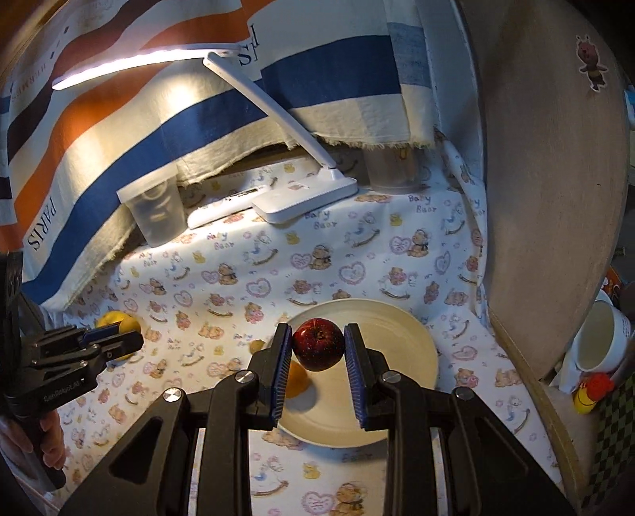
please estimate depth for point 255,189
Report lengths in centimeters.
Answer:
35.0 cm
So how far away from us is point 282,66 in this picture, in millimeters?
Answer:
194 mm
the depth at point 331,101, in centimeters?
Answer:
20.4 cm
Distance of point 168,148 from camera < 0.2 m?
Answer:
No
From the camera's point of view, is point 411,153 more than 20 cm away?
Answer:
Yes
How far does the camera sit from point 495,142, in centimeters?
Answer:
20.6 cm
